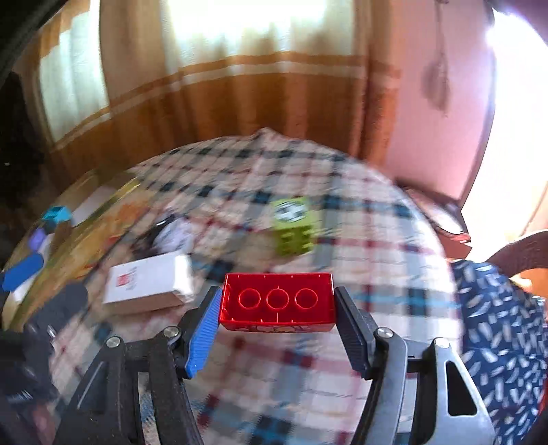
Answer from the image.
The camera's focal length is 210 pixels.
Relative to the camera, is the spot at (196, 84) nearer than the spot at (240, 345)? (Y/N) N
the depth at the spot at (283, 121)? Reply in plain English. 0.543 m.
Need depth of the red toy brick at (277, 302) from the camera. Reply in plain English. About 0.111 m.
Which is closer: the spot at (155, 210), the spot at (210, 325)? Reply in plain English. The spot at (210, 325) is closer.
Distance from camera to the spot at (349, 299): does it exceed 0.06 m? (Y/N) Y
Could you estimate how far the spot at (332, 370) is from the camera? Reply in plain English. Depth: 0.108 m.
Please determine how far apart the spot at (210, 325) and the spot at (283, 121) are. Reply in plain English. Looks like 0.588 m.
